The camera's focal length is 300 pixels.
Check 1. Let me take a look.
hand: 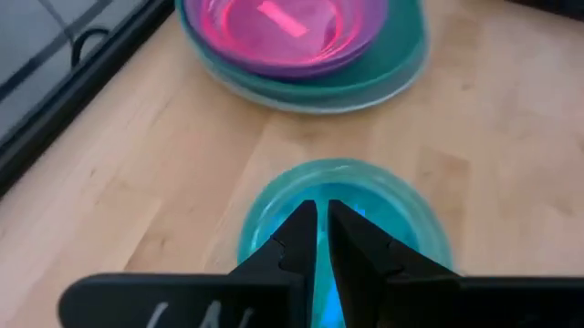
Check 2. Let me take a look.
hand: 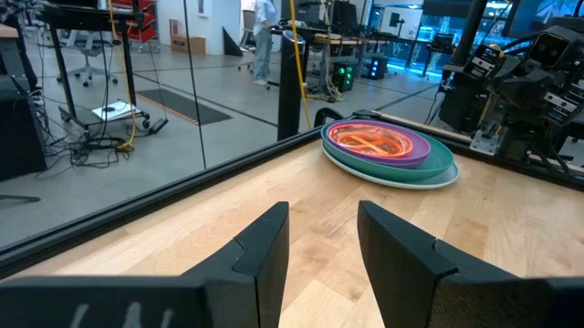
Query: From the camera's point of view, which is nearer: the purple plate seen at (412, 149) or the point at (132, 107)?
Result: purple plate seen at (412, 149)
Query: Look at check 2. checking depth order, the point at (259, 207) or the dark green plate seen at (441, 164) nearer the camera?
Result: point at (259, 207)
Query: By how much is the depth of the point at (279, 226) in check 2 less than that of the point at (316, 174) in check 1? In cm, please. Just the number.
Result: 16.9
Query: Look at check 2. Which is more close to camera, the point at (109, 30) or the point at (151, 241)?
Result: point at (151, 241)
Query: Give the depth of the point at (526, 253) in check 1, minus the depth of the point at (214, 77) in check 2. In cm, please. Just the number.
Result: -499.5
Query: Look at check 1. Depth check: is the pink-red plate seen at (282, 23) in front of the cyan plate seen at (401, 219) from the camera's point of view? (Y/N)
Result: N
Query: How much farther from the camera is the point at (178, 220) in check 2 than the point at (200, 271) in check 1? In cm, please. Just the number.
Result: 15.0
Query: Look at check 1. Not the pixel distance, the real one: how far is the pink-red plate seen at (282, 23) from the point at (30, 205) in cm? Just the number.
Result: 26.7
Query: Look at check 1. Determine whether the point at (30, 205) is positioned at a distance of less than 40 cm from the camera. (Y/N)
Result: Y
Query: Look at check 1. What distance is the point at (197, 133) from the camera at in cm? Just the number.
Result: 26.4
